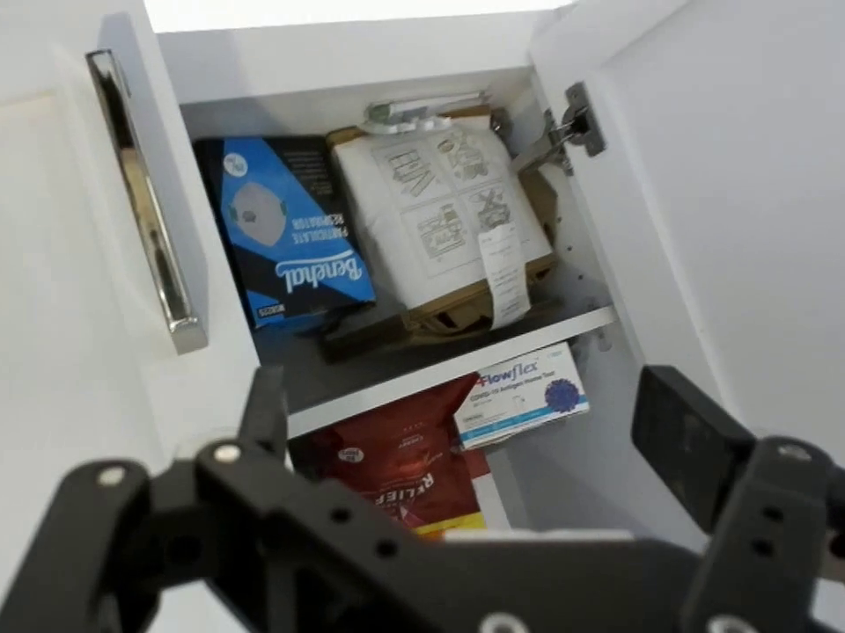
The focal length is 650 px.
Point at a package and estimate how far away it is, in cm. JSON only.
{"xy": [280, 203], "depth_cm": 56.7}
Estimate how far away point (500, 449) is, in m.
0.804
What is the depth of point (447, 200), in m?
0.619
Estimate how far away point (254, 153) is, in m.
0.571
